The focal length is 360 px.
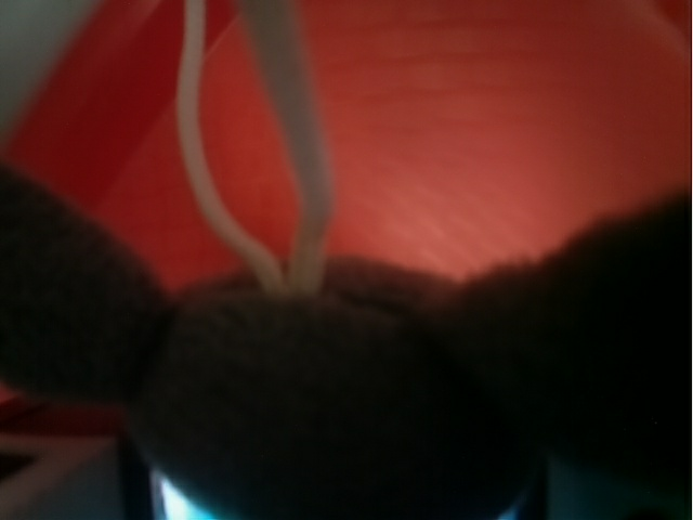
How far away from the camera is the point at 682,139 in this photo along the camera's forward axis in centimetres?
9.7
